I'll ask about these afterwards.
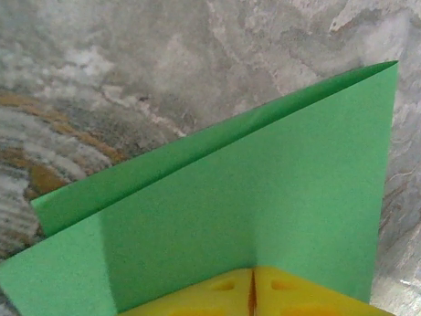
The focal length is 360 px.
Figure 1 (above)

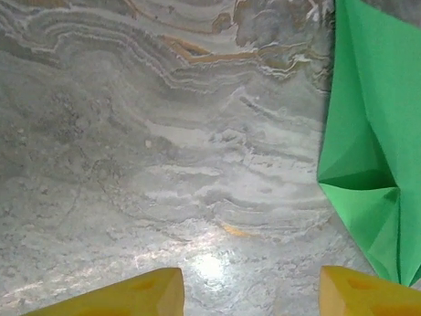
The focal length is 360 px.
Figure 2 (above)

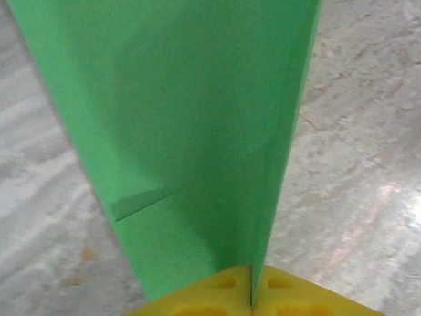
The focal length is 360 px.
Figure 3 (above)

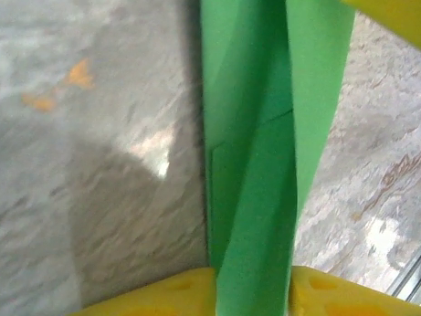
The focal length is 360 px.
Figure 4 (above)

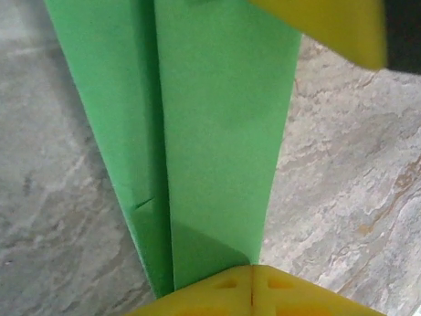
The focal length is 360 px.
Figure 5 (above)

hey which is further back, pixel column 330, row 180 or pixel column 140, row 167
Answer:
pixel column 330, row 180
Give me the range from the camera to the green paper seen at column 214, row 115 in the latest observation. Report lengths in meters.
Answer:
0.076 meters
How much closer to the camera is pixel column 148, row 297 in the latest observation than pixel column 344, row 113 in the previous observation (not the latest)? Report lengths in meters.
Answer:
0.034 meters
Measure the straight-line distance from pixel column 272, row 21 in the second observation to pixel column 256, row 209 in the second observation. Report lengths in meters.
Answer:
0.086 meters
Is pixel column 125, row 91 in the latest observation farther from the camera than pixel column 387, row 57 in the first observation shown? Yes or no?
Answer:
no
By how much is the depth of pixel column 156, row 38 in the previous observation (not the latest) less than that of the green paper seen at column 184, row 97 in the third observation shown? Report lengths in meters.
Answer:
0.035 meters
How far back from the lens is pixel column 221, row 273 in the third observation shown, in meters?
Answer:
0.084 meters
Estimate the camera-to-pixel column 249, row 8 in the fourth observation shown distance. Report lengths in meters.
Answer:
0.076 meters
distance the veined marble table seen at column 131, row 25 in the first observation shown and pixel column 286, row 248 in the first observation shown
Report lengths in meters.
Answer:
0.068 meters
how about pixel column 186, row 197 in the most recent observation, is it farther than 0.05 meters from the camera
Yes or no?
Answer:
yes
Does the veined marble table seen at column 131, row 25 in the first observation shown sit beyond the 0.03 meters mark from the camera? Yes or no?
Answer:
yes
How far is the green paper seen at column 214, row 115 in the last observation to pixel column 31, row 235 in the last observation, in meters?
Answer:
0.041 meters
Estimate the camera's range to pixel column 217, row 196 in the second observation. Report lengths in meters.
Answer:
0.156 meters
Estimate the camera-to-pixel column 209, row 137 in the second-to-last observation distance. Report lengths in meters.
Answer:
0.081 meters
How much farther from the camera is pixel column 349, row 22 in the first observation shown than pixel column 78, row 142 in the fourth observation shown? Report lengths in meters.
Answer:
0.021 meters
